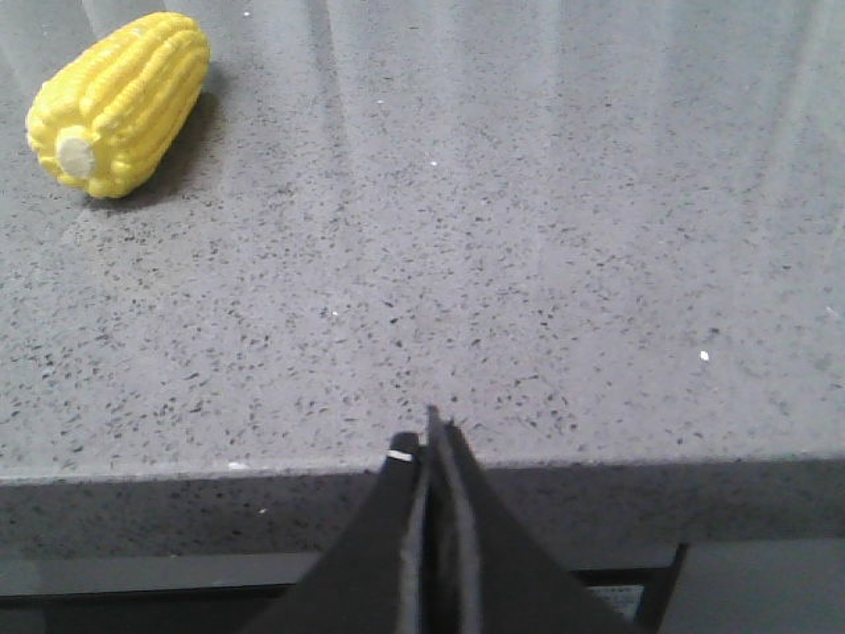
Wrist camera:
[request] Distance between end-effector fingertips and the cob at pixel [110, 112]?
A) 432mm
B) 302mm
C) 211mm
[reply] C
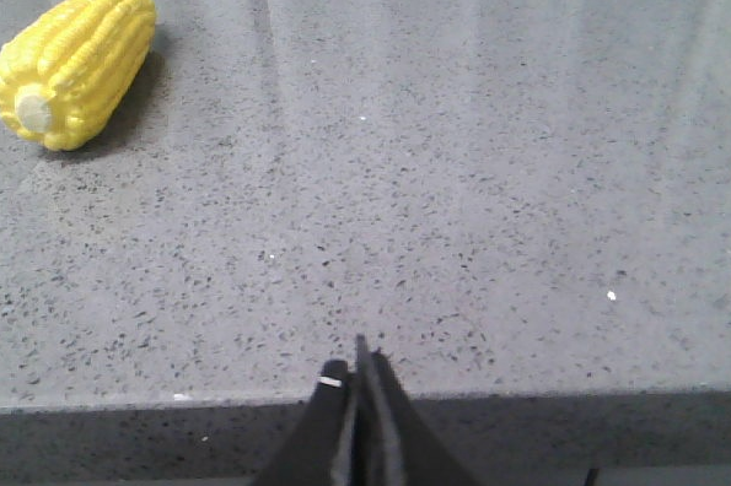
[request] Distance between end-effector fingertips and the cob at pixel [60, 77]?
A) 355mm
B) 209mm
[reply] B
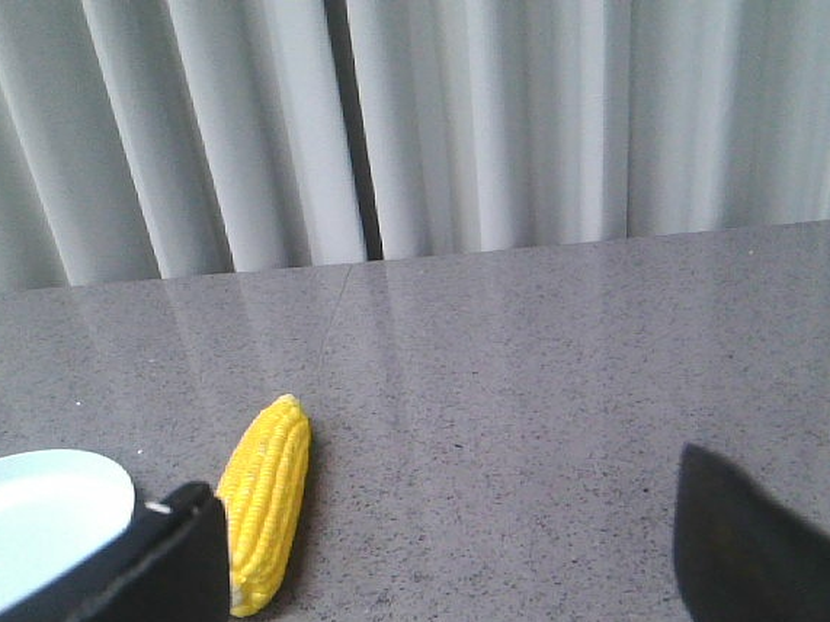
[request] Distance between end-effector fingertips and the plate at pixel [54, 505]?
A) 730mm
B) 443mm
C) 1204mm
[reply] B
